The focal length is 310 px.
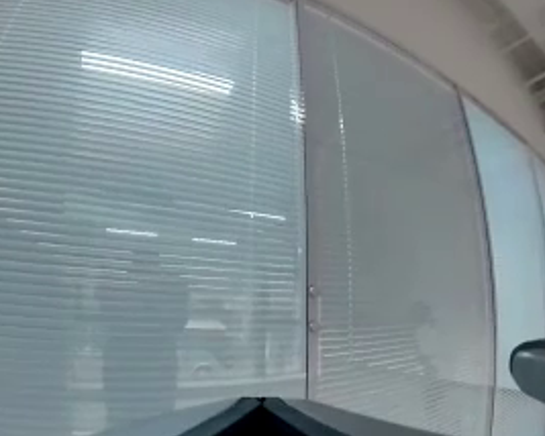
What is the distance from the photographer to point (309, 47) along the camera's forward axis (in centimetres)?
101.3

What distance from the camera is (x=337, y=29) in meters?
1.12

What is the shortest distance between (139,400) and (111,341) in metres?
0.14

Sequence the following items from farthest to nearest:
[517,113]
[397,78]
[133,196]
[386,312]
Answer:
[517,113] → [397,78] → [386,312] → [133,196]

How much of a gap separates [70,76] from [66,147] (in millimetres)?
191

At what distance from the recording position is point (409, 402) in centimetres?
83.8

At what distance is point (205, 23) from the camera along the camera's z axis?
841 millimetres

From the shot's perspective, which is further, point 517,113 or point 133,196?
point 517,113

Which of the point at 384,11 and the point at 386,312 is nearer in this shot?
the point at 386,312

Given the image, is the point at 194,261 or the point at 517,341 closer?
the point at 194,261

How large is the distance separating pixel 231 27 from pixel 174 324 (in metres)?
0.86

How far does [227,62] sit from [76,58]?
40.0 cm

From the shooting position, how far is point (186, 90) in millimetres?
757

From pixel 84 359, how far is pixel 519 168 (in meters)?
2.32

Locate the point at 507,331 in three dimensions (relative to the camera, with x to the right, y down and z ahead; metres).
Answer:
(1.118, 0.503, 1.198)

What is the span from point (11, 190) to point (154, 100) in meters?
0.38

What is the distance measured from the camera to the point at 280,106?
883 mm

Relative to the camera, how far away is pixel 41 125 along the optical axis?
1.880 ft

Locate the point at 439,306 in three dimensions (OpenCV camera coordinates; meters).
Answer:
(0.603, 0.305, 0.999)

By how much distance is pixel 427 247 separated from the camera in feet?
3.40

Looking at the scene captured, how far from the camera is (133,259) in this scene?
1.983 feet

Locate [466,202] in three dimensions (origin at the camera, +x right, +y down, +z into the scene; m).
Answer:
(0.843, -0.083, 1.233)

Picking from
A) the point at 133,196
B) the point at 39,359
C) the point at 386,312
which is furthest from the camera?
the point at 386,312
